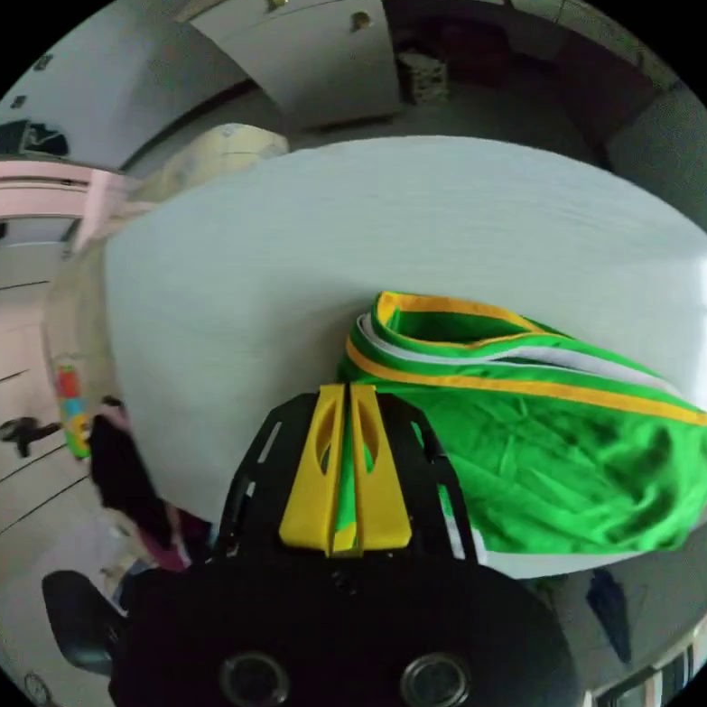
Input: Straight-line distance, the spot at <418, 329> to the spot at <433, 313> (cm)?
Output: 1.2 cm
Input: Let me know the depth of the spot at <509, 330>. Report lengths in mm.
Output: 124 mm
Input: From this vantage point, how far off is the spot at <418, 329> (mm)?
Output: 142 mm
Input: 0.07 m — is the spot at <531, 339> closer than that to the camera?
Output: nope
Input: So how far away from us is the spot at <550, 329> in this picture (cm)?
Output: 12.0 cm
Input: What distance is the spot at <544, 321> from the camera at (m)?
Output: 0.124 m
